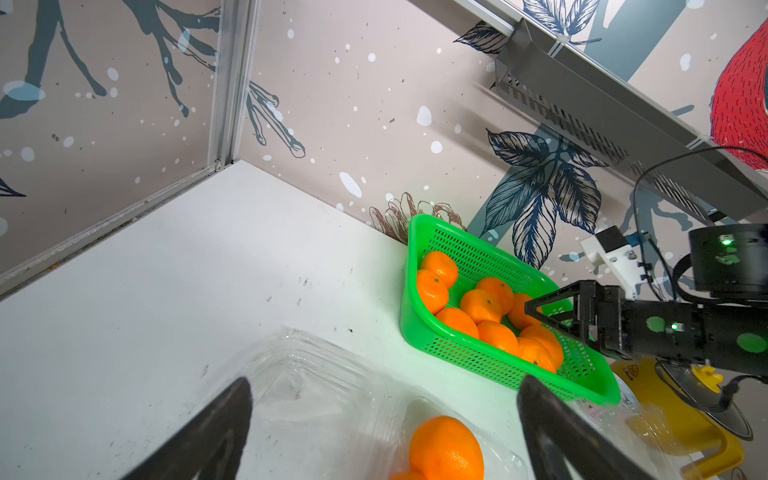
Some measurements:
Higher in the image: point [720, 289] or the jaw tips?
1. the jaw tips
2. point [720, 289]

2

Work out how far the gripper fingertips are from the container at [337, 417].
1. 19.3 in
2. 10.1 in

2

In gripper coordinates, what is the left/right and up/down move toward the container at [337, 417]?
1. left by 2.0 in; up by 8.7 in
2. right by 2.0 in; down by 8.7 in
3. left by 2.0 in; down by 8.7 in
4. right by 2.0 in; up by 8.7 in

3

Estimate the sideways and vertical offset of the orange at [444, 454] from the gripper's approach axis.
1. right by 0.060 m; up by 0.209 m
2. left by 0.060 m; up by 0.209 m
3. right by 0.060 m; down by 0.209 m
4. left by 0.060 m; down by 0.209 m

3

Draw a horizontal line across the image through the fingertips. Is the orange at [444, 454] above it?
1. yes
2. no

2

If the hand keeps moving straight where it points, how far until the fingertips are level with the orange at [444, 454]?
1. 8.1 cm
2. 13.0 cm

1

